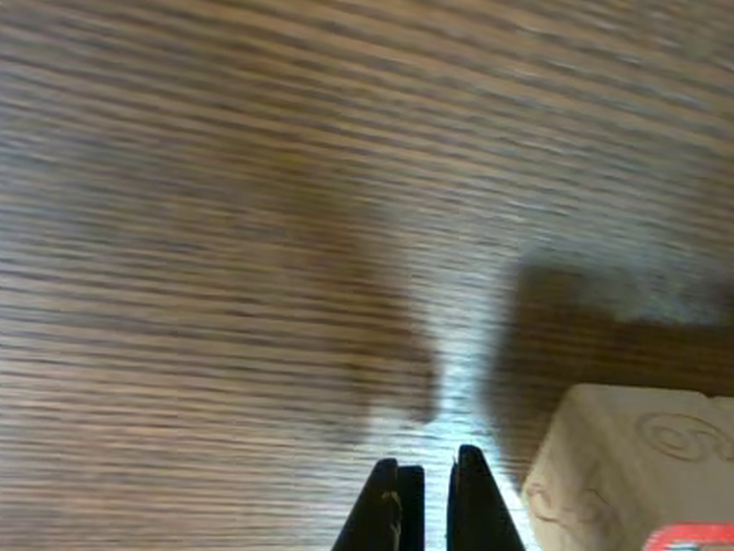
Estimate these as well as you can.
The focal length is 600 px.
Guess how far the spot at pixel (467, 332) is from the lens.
9.5 centimeters
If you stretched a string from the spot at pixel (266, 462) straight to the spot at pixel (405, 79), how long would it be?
6.7 centimeters
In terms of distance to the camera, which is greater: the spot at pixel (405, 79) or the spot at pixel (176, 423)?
the spot at pixel (176, 423)
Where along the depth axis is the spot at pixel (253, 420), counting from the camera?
9.8 centimeters
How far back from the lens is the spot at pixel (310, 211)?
8.2 centimeters
